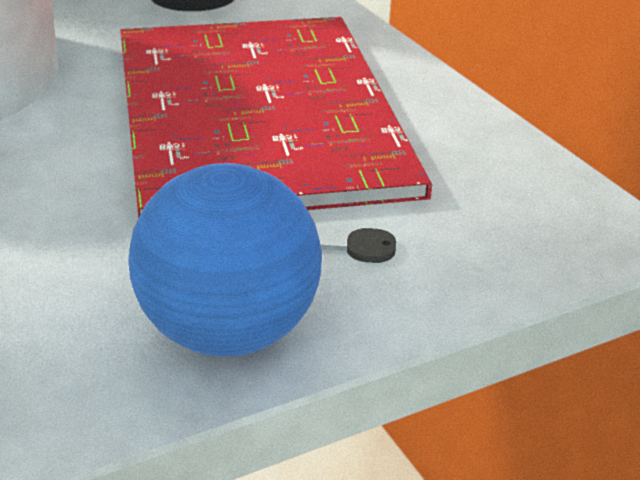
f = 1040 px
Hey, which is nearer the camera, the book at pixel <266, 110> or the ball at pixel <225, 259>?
The ball is closer to the camera.

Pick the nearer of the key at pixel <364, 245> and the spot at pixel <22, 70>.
The key at pixel <364, 245> is closer.

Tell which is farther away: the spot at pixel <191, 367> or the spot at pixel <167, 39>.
The spot at pixel <167, 39> is the more distant one.

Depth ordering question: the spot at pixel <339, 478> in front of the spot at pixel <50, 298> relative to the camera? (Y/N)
N

